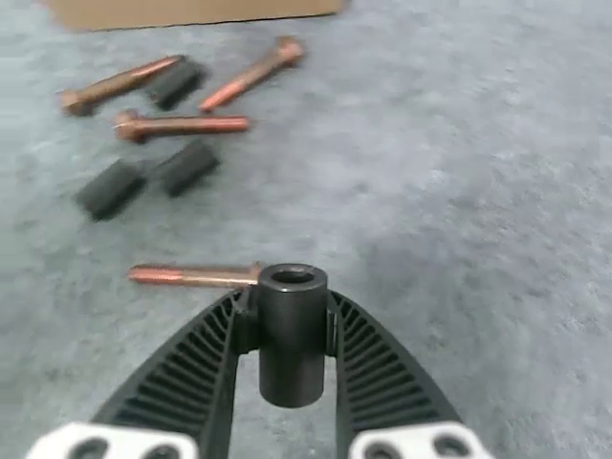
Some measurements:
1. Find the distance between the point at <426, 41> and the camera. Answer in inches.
Around 11.5 inches
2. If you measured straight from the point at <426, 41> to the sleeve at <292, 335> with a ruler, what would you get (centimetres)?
Around 24.6 centimetres
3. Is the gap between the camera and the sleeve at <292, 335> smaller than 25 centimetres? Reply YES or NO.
YES
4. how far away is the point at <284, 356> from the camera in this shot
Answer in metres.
Around 0.122 metres
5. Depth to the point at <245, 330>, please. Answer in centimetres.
Around 12.0 centimetres
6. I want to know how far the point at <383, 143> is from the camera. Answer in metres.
Around 0.262 metres
